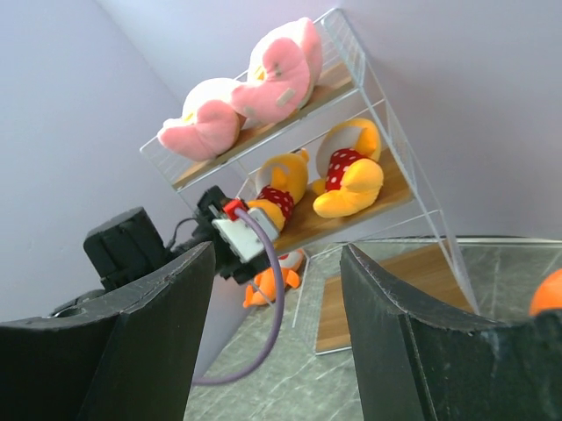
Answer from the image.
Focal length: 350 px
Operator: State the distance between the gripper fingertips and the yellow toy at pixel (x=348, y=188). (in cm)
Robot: ~29.5 cm.
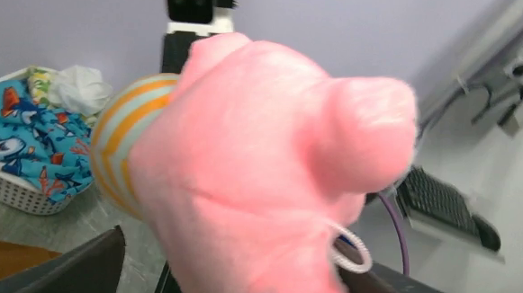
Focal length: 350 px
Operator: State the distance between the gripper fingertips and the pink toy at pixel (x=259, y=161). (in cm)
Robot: ~4.6 cm.
